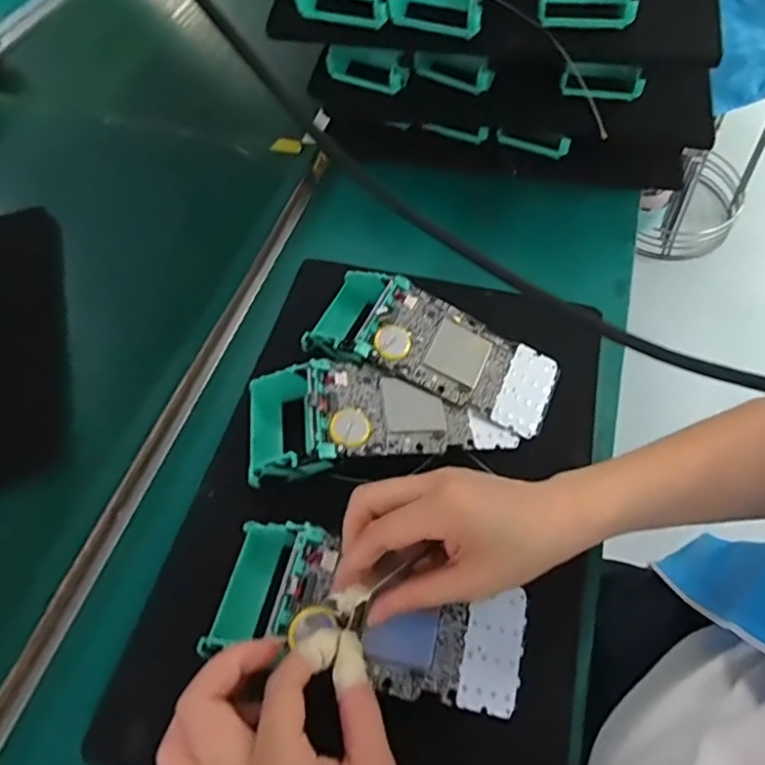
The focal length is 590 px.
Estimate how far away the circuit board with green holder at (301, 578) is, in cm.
32.0
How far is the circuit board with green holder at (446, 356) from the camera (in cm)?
42.0
